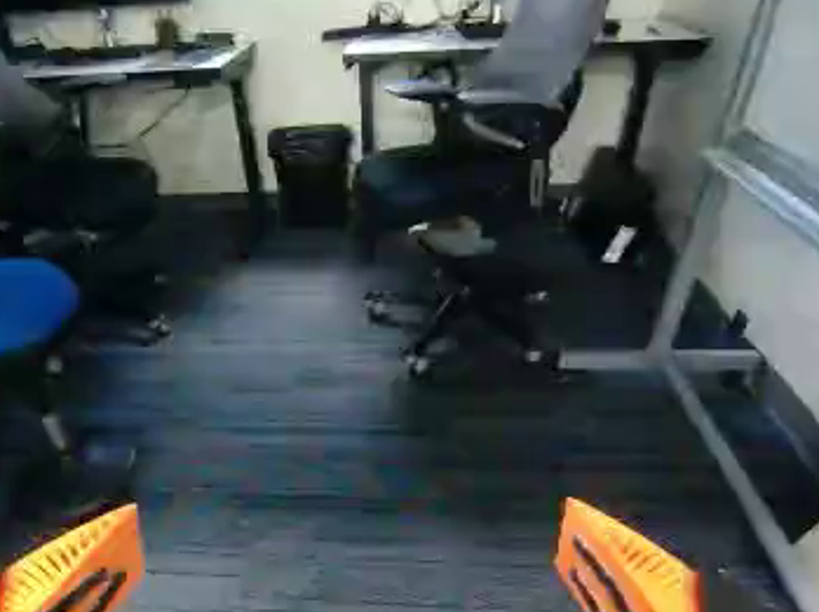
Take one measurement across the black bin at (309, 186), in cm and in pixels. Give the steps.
Physical span ≈ 43.5 cm
Edges: (309, 125), (309, 228)
Span in pixels = 228 - 125 = 103 px
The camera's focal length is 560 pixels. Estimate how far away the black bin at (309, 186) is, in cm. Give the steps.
Distance = focal length · physical span / span in pixels = 560 · 43.5 / 103 = 236.5 cm
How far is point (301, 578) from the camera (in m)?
1.183
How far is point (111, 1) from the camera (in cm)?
216.5
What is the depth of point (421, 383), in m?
1.666
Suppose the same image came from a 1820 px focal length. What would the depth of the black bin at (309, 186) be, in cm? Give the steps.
Distance = focal length · physical span / span in pixels = 1820 · 43.5 / 103 = 768.6 cm
